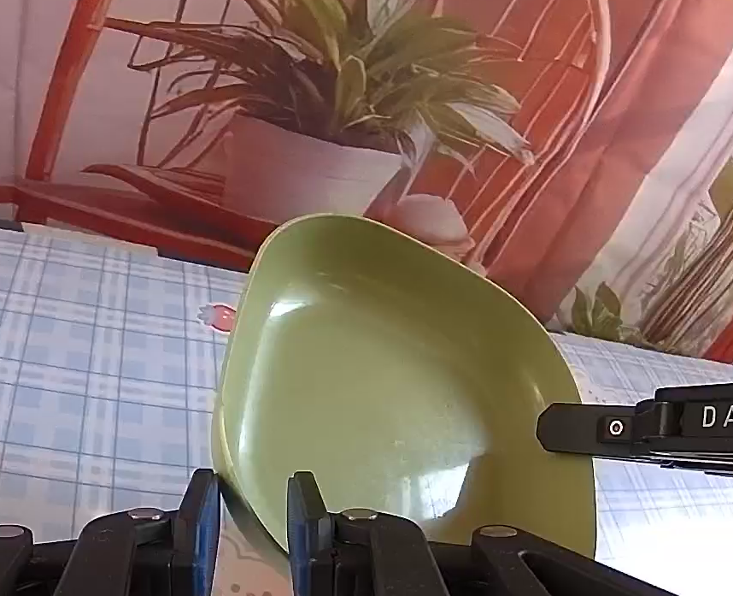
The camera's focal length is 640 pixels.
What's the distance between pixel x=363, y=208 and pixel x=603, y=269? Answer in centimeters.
30.8
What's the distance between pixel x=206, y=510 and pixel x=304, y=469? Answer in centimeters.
7.5
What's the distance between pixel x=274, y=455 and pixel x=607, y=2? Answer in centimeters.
45.7
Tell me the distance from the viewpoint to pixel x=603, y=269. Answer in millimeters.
683
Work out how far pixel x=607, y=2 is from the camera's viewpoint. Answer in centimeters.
45.6
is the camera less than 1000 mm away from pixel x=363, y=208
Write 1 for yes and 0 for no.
1
